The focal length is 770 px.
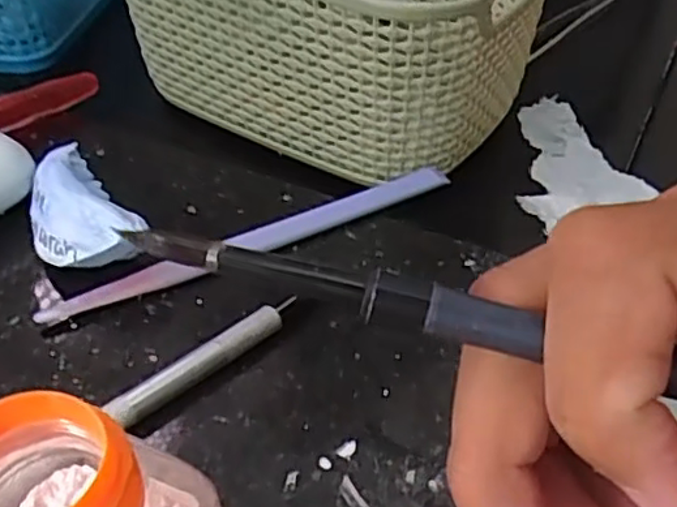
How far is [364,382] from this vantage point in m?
0.21

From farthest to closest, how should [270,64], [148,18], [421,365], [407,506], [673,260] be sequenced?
1. [148,18]
2. [270,64]
3. [421,365]
4. [407,506]
5. [673,260]

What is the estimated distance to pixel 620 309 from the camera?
0.10m

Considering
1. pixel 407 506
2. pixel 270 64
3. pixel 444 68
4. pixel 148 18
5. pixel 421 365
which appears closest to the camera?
pixel 407 506

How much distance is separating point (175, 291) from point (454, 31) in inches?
4.72

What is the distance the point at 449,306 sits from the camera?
119mm

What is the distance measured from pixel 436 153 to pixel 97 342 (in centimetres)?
13.8

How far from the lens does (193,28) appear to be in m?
0.30

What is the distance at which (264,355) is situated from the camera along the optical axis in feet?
0.71

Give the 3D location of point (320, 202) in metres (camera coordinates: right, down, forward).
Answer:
(-0.006, -0.017, 0.264)

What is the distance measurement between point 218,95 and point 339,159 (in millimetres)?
59

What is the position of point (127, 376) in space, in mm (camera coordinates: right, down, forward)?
(-57, 33, 211)

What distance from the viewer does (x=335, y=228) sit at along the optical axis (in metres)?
0.25

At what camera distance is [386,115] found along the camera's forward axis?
0.27 metres

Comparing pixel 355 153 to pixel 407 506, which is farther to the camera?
pixel 355 153

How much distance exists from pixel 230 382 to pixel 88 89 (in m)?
0.16

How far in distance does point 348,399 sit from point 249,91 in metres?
0.14

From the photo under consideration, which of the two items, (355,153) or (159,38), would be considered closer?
(355,153)

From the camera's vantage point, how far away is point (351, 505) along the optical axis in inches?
7.17

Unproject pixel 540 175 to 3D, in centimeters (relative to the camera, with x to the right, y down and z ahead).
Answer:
(8.1, -3.1, 30.4)

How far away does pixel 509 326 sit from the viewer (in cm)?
11.8

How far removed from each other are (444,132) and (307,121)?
0.171 ft

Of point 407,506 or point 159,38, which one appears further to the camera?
point 159,38
